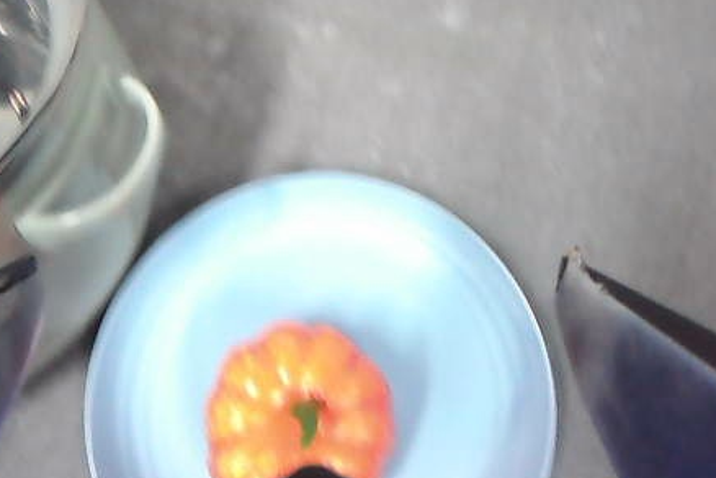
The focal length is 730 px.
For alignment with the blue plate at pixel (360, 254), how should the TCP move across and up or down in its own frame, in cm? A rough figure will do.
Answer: It's 3 cm to the right and 12 cm down in the gripper's frame.
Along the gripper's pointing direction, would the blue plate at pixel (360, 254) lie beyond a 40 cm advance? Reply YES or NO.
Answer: NO
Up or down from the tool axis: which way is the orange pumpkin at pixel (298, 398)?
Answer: It's down in the gripper's frame.
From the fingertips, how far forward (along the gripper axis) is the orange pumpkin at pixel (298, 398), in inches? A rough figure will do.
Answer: It's 4 in.
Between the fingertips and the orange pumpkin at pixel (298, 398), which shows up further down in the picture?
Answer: The orange pumpkin at pixel (298, 398) is further down in the picture.
